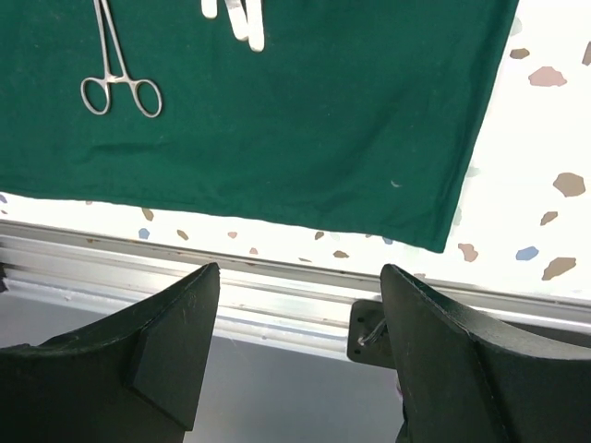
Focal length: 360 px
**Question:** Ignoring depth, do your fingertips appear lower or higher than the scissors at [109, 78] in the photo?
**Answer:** Lower.

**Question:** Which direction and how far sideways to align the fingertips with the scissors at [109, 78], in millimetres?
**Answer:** Left by 148 millimetres.

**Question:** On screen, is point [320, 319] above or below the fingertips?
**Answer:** Below.

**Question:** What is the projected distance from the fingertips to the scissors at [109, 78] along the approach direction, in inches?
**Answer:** Approximately 7.2 inches.

